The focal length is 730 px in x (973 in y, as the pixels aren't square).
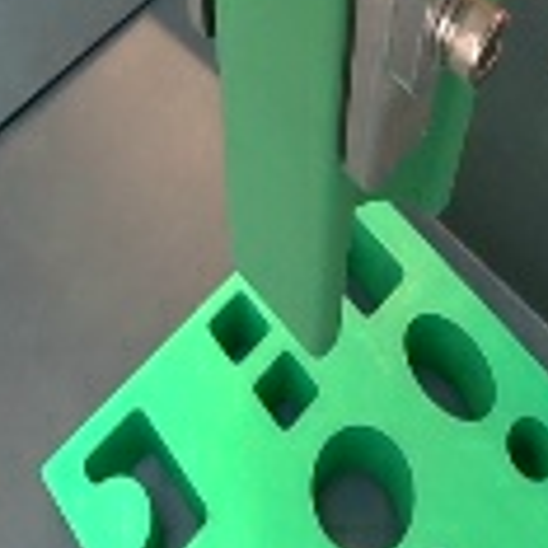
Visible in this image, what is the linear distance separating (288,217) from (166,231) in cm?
34.9

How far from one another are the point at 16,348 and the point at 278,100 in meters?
0.368

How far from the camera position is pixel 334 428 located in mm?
389

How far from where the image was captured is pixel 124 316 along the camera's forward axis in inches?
18.54

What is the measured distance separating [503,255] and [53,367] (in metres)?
0.291

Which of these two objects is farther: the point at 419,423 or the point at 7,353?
the point at 7,353

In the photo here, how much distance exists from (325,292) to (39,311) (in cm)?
34.7

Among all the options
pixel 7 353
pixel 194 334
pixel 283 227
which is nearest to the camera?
pixel 283 227

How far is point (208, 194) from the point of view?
1.674 feet

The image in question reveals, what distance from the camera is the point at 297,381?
1.377 feet

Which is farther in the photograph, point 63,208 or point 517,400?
point 63,208

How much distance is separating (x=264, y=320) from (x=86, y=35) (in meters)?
0.251

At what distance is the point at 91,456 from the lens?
38.6 cm

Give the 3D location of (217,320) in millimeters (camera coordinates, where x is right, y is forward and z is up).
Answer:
(-32, 421, -20)

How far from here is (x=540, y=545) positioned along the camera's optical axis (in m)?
0.365

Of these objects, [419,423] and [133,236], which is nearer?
[419,423]

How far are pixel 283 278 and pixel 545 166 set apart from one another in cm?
29.4

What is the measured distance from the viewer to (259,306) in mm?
418

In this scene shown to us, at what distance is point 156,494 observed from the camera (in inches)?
16.46

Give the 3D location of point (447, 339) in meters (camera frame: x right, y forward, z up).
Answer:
(0.100, 0.424, -0.028)

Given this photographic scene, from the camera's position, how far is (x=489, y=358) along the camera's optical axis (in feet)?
1.326

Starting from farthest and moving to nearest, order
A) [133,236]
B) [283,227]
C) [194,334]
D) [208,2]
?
[133,236]
[194,334]
[283,227]
[208,2]

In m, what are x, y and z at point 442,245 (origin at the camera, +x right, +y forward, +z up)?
(0.114, 0.498, 0.015)
